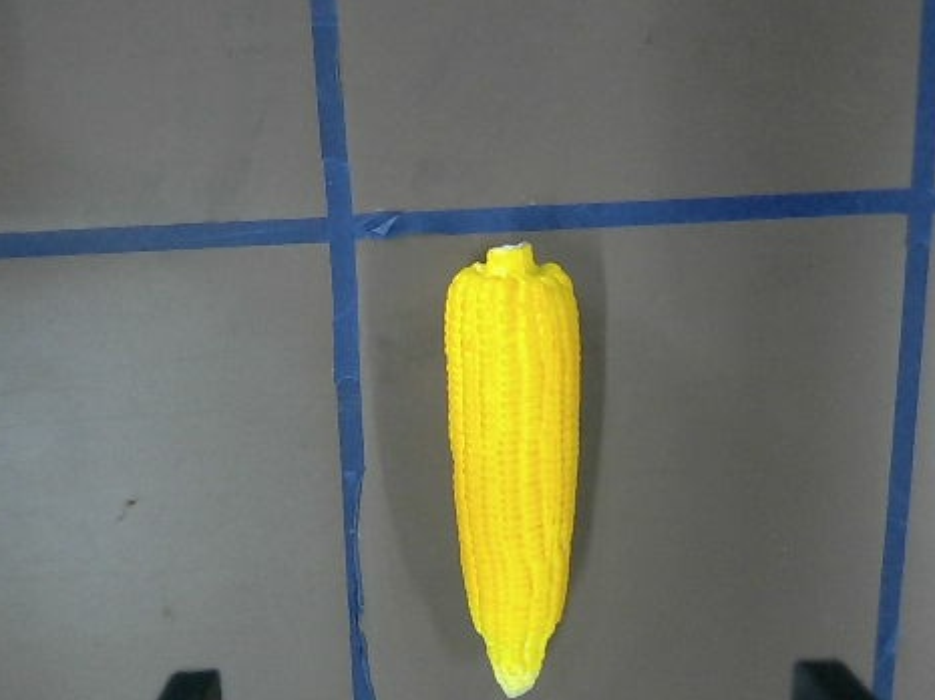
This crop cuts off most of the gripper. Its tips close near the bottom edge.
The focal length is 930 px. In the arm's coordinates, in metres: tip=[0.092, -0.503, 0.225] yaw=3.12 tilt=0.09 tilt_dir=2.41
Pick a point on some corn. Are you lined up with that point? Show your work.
Corn: at (511, 306)
Going straight down, the gripper lands at: (428, 400)
Offset right in the picture ≈ 0.029 m
Offset up in the picture ≈ 0.045 m
Picture right, in the arm's axes = (cos(yaw), sin(yaw)) = (cos(3.12), sin(3.12)) = (-1.000, 0.022)
Picture up, in the arm's axes = (-sin(yaw), cos(yaw)) = (-0.022, -1.000)
Move = offset right × picture right + offset up × picture up = 0.029 × (-1.000, 0.022) + 0.045 × (-0.022, -1.000) = (-0.030, -0.044) m
Goal = tip + move = (0.092, -0.503) + (-0.030, -0.044) = (0.062, -0.547) m
Distance to move = √((-0.030)² + (-0.044)²) = 0.053 m
Lined up (within 0.02 m)? 0.053 ≥ 0.02, so no
